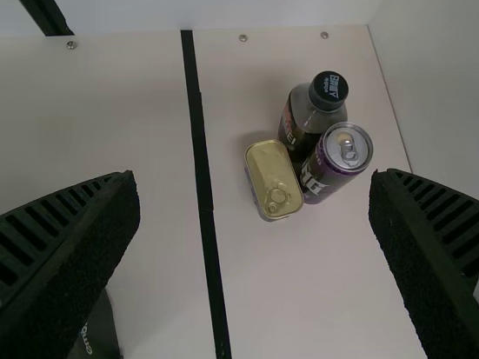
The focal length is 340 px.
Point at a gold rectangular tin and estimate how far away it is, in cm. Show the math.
Pixel: (274, 177)
Opposite edges: (260, 141), (285, 216)
Apparent size = √((285 - 260)² + (216 - 141)²) = 79 px
Real size ≈ 10.2 cm
Distance from the camera = focal length · real size / apparent size = 340 · 10.2 / 79 = 43.9 cm
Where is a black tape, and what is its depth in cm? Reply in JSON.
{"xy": [202, 159], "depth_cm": 47.7}
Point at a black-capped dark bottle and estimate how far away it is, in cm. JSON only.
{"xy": [304, 123], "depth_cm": 38.3}
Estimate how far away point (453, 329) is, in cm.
6.2
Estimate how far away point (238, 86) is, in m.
0.525
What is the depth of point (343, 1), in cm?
54.5
